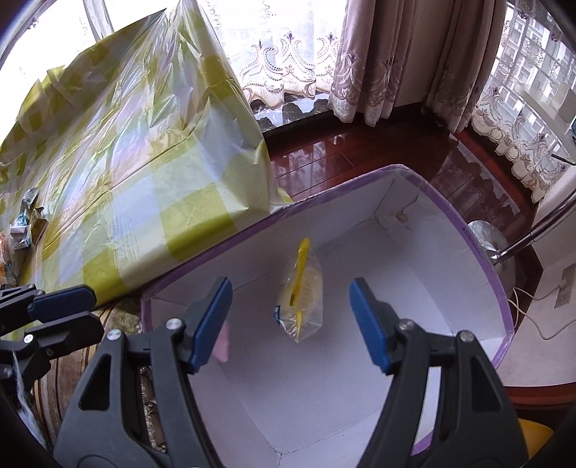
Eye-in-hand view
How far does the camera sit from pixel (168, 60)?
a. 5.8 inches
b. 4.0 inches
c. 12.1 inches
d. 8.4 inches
d.
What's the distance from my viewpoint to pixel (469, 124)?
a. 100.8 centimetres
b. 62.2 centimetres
a.
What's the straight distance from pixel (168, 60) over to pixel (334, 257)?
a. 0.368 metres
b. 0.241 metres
a.
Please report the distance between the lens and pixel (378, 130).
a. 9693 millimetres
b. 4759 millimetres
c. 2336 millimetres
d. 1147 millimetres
d.
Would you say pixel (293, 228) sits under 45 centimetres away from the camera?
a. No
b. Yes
b.
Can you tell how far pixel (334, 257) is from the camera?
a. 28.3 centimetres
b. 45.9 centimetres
a.
